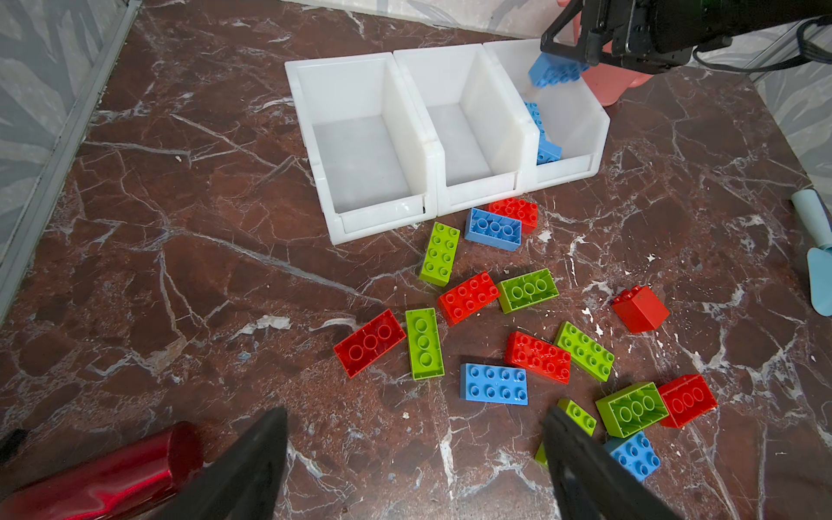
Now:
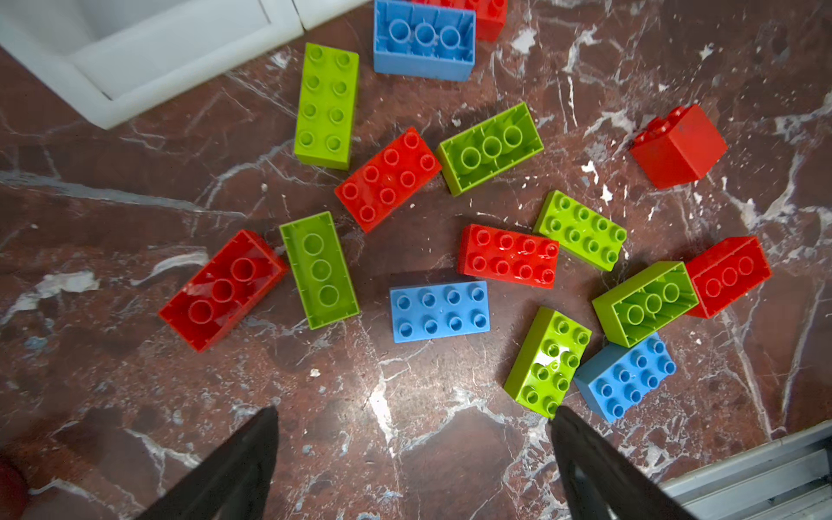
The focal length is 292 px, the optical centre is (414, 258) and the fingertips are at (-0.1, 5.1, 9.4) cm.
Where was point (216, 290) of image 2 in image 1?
[367, 341]
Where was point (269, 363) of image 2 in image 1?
[378, 401]
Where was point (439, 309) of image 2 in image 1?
[496, 382]
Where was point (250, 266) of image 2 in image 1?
[388, 330]
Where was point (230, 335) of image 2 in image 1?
[358, 375]
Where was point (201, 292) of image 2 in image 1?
[358, 340]
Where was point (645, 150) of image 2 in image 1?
[620, 307]
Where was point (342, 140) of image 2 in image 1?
[448, 270]
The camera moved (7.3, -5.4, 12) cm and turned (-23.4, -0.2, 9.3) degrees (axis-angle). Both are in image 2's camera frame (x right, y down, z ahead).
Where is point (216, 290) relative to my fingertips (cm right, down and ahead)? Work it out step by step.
Match in image 1: (367, 341)
Lens distortion: small
Corrected for the turn = (367, 341) rotated by (23.4, 0.2, -9.3) degrees = (374, 226)
Shift in x = 374 − 216 = 158 px
Pixels from centre = 374 − 414 = -40 px
Depth = (focal length × move right − pixels from centre × move ahead) ÷ shift = (292 × 7.3 − (-40) × 12) ÷ 158 = (2131.6 − (-480)) ÷ 158 = 2611.6 ÷ 158 = 16.5 cm
Right of the camera = (x − centre x) × depth ÷ focal length = (216 − 414) × 16.5 ÷ 292 = -11.2 cm
Down from the camera = (y − centre y) × depth ÷ focal length = (290 − 258) × 16.5 ÷ 292 = 1.8 cm
Offset = (right, down, depth) − fingertips = (-11.2, 1.8, 16.5) − (-0.1, 5.1, 9.4) = (-11.1, -3.3, 7.1) cm
Is that point where the fingertips would close? no
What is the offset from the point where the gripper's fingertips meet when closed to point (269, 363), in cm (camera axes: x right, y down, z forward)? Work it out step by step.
Match in image 1: (378, 401)
Lens distortion: small
Corrected for the turn = (378, 401) rotated by (23.4, 0.2, -9.3) degrees = (395, 275)
Shift in x = 395 − 269 = 126 px
Pixels from centre = 395 − 414 = -19 px
Depth = (focal length × move right − pixels from centre × move ahead) ÷ shift = (292 × 7.3 − (-19) × 12) ÷ 126 = (2131.6 − (-228)) ÷ 126 = 2359.6 ÷ 126 = 18.7 cm
Right of the camera ≈ -9.3 cm
Down from the camera ≈ 6.3 cm
Offset = (right, down, depth) − fingertips = (-9.3, 6.3, 18.7) − (-0.1, 5.1, 9.4) = (-9.2, 1.2, 9.3) cm
Is that point where the fingertips would close? no
